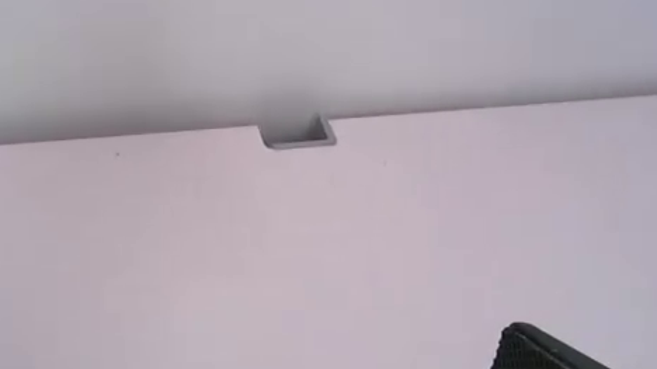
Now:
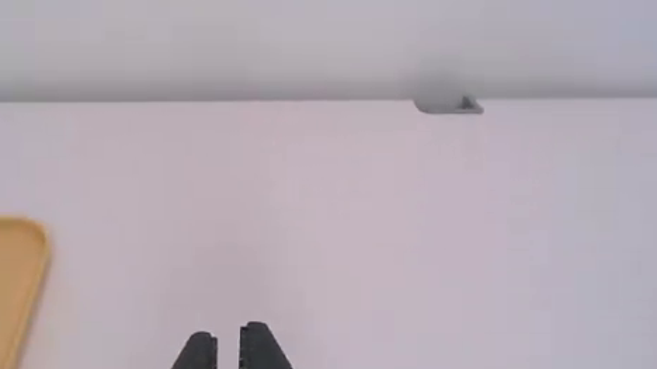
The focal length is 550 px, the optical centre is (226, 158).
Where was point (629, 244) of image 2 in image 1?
[467, 358]
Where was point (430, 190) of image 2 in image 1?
[262, 292]
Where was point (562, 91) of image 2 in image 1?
[426, 100]
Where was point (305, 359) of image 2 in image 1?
out of view
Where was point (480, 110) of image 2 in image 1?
[333, 140]
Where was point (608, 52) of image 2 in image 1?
[476, 61]
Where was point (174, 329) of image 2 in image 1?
out of view
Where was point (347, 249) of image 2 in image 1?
out of view
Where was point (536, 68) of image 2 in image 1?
[401, 79]
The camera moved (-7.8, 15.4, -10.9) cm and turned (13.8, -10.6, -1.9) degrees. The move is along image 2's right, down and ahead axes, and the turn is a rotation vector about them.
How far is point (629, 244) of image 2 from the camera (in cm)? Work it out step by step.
In image 1: (467, 358)
Lens distortion: small
Without the rotation = (467, 358) rotated by (-13.8, 10.6, 1.9) degrees = (637, 575)
Shift in y = 575 − 244 = 331 px
Pixels from centre = 575 − 158 = 417 px
Depth = (focal length × move down − pixels from centre × move ahead) / shift = (550 × 15.4 − 417 × (-10.9)) / 331 = (8470 − (-4545.3)) / 331 = 13015.3 / 331 = 39.3 cm
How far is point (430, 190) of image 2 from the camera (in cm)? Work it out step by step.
In image 1: (262, 292)
Lens distortion: small
Without the rotation = (262, 292) rotated by (-13.8, 10.6, 1.9) degrees = (368, 455)
Shift in y = 455 − 190 = 265 px
Pixels from centre = 455 − 158 = 297 px
Depth = (focal length × move down − pixels from centre × move ahead) / shift = (550 × 15.4 − 297 × (-10.9)) / 265 = (8470 − (-3237.3)) / 265 = 11707.3 / 265 = 44.2 cm
